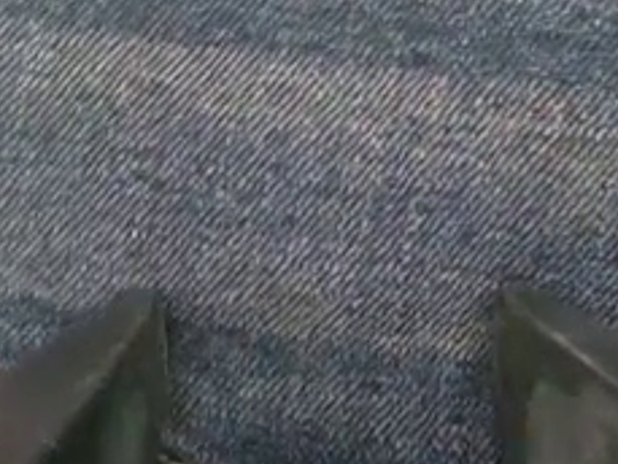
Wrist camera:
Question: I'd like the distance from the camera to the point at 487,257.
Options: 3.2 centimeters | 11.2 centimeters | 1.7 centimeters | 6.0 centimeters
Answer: 11.2 centimeters

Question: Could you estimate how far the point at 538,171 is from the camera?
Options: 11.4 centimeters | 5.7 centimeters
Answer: 11.4 centimeters

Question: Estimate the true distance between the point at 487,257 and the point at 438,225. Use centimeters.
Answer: 0.7 centimeters

